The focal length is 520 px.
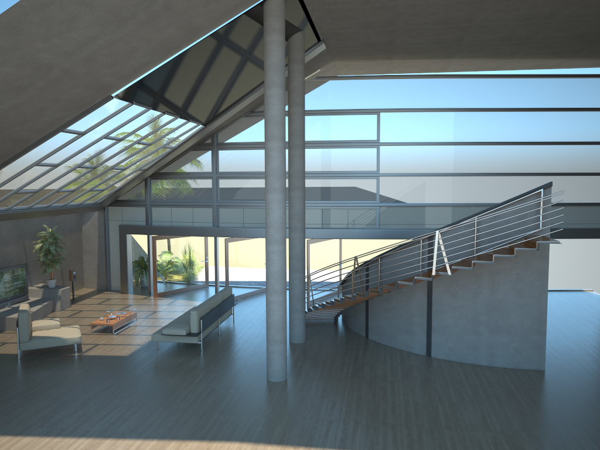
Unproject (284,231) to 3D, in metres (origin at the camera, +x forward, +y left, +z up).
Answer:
(9.39, 0.28, -0.11)

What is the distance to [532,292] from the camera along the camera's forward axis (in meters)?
9.97

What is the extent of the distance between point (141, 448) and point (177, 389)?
2022 mm

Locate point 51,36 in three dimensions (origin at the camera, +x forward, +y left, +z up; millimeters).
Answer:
(6886, 3288, 2504)

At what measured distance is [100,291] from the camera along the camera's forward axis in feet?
57.5

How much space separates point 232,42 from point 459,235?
5823mm

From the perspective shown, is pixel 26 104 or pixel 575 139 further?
pixel 575 139

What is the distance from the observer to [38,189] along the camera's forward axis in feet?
40.8

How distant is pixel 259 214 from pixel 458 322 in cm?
735

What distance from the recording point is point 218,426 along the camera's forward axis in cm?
780

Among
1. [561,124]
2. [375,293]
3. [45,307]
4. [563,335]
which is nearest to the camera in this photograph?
[375,293]

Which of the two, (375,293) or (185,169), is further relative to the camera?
(185,169)

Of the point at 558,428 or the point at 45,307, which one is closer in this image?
the point at 558,428

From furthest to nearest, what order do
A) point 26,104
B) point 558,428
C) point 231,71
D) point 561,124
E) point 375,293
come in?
point 561,124 > point 231,71 > point 375,293 > point 26,104 > point 558,428

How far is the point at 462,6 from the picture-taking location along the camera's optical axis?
1031 cm

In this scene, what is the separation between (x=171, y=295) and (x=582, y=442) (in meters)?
12.6

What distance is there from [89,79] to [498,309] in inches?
336

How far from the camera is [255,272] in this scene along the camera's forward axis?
16915mm

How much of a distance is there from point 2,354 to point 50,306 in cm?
357

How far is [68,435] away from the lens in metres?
7.53

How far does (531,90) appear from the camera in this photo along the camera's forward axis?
15.1m

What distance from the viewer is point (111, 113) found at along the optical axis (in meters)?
10.3

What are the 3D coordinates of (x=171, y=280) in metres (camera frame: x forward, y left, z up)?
(17.00, 4.19, -1.83)
